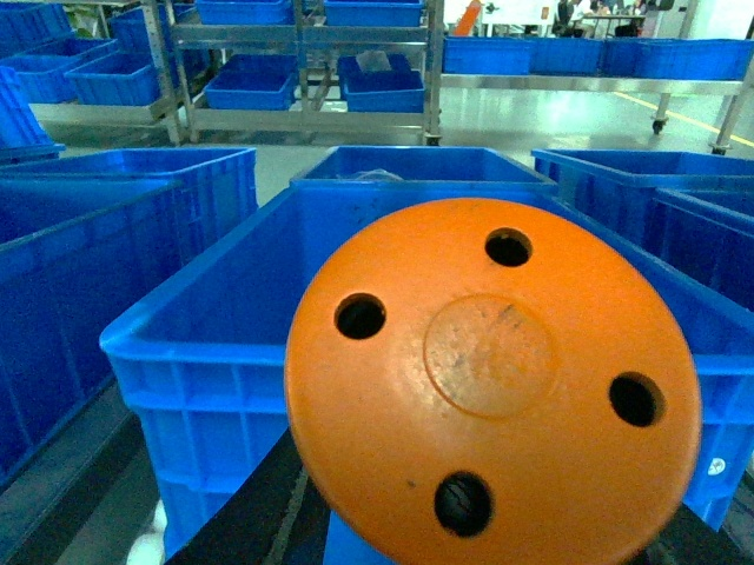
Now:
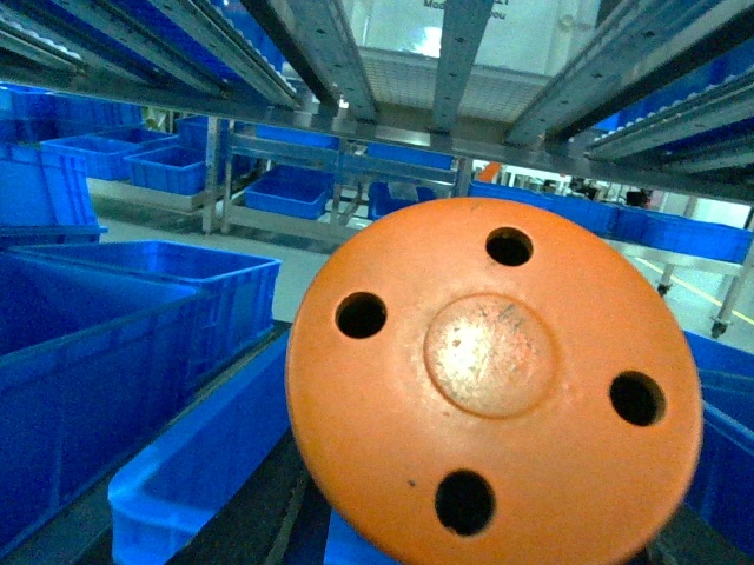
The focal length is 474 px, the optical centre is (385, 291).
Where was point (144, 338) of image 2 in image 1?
[124, 232]
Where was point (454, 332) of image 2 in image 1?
moved
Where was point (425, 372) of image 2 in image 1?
moved
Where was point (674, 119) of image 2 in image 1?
out of view
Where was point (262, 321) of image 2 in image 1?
[248, 211]
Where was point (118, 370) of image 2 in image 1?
[105, 266]
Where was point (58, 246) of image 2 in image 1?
[13, 166]
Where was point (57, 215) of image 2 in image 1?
[3, 137]
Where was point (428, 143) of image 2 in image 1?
out of view
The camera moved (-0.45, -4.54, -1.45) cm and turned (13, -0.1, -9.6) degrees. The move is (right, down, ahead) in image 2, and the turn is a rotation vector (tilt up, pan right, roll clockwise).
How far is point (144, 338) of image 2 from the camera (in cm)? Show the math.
Match in image 1: (124, 232)
Lens distortion: small
Corrected for the turn = (124, 232) rotated by (-13, 0.1, 9.6) degrees = (133, 297)
Disparity in y = 297 - 338 = -41 px
Pixels from centre = 297 - 291 = 6 px
Depth = (focal length * move down - pixels from centre * move ahead) / disparity = (474 * (-4.54) - 6 * (-1.45)) / (-41) = (-2151.96 - (-8.7)) / (-41) = -2143.26 / (-41) = 52.3 cm
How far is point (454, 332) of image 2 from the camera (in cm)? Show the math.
Match in image 1: it moved, so can't triangulate
Depth: about 7.7 cm
